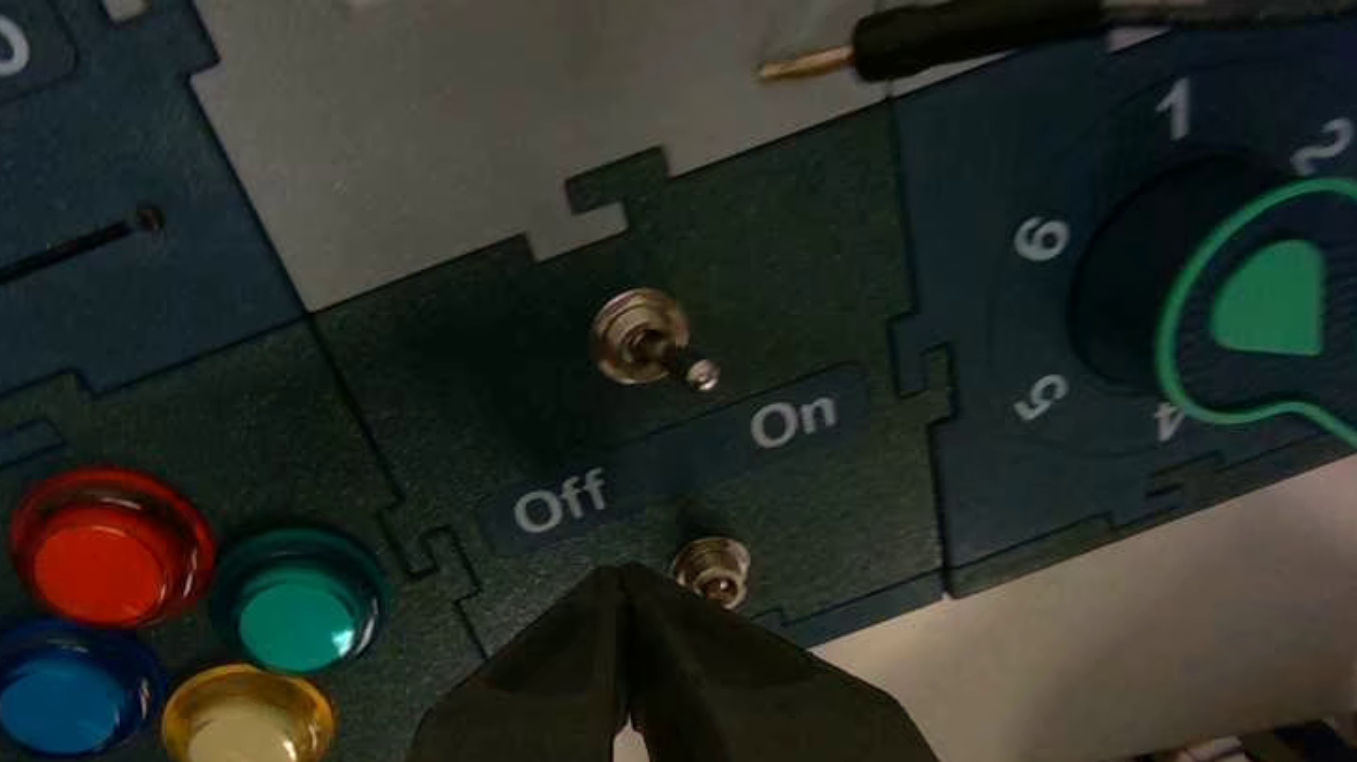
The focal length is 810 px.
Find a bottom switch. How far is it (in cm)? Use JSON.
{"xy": [714, 566], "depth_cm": 15.9}
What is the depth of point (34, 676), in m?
0.14
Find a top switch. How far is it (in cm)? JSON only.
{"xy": [642, 343], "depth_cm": 13.6}
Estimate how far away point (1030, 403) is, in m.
0.16
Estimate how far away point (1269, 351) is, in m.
0.14
